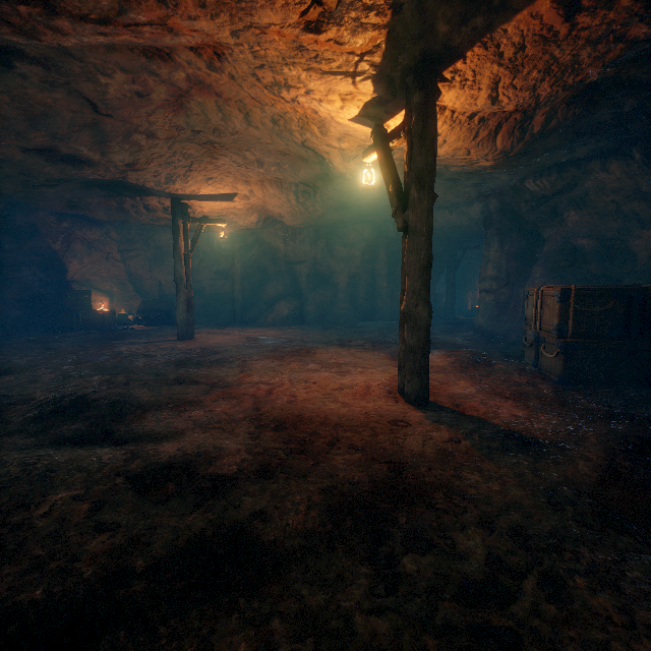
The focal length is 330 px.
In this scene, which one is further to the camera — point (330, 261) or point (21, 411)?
point (330, 261)

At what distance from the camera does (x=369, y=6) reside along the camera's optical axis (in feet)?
11.9

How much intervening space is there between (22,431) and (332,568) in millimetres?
4254

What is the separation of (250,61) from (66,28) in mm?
2284

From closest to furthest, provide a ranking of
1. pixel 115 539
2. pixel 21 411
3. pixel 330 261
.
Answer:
pixel 115 539
pixel 21 411
pixel 330 261

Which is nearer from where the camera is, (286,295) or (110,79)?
(110,79)

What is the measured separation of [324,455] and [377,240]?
51.0 feet

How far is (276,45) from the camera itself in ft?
13.9

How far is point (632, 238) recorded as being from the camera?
9.15 m

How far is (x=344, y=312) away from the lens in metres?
17.0

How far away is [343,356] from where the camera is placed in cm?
792

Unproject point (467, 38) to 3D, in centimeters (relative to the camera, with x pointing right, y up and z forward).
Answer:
(179, 362, 410)

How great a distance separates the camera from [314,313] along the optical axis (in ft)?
55.3

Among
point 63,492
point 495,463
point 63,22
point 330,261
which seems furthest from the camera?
point 330,261

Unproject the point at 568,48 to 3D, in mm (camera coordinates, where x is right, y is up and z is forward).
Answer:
(3106, 3549, 4168)

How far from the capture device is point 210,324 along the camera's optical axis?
15477 mm

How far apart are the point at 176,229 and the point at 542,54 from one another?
399 inches

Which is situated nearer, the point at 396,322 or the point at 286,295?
the point at 396,322

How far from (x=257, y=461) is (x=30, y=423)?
3392mm

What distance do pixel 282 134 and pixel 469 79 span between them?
13.6 ft

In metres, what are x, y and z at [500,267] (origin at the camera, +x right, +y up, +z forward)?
(6.60, 2.20, 12.25)

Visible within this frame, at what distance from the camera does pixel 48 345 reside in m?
9.12

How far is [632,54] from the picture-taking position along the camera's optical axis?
4.35 metres
